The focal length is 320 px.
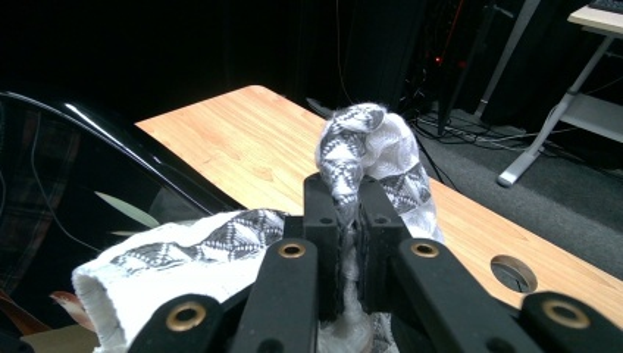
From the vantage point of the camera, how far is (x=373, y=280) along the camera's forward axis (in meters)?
0.077

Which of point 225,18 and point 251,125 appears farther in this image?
point 225,18

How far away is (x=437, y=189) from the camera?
1.511 feet

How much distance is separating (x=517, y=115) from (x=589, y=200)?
0.618 metres

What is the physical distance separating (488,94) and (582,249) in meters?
1.044

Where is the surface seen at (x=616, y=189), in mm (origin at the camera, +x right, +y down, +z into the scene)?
(1537, 63, 1598)

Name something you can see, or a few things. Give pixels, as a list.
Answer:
- sock [368, 140]

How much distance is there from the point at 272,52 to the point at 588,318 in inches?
62.31

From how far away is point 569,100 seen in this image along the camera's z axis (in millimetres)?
1503

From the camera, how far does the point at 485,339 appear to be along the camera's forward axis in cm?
4.7

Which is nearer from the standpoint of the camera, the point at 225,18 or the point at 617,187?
the point at 225,18

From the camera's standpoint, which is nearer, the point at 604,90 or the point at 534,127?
the point at 604,90

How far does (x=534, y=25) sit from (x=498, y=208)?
98.0 centimetres

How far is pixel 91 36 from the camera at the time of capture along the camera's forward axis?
0.977 meters

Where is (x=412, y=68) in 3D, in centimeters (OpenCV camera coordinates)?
(52.8, -56.4, 166.3)

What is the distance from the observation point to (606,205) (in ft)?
4.919

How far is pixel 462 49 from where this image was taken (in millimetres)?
1492

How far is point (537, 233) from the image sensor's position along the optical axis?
1.328 meters
